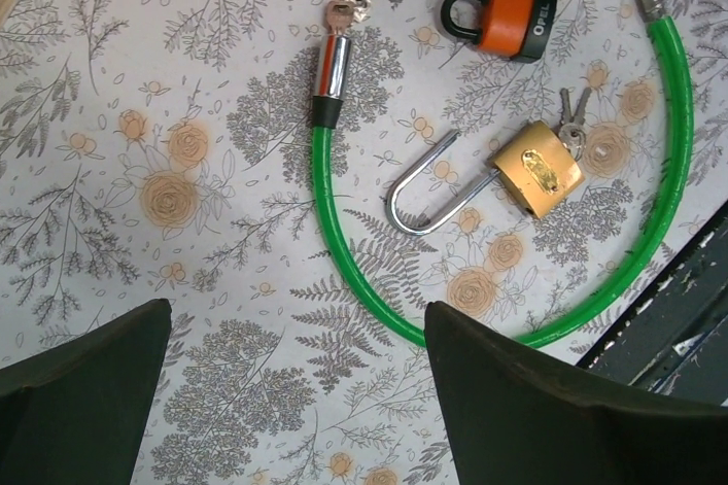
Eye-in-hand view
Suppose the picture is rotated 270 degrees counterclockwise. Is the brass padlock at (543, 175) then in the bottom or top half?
bottom

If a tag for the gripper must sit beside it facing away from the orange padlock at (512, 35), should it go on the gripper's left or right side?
left

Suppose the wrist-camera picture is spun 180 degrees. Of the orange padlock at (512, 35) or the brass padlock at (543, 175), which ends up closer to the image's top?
the brass padlock

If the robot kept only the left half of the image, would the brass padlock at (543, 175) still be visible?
no

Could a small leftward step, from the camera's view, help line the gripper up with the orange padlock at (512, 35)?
no

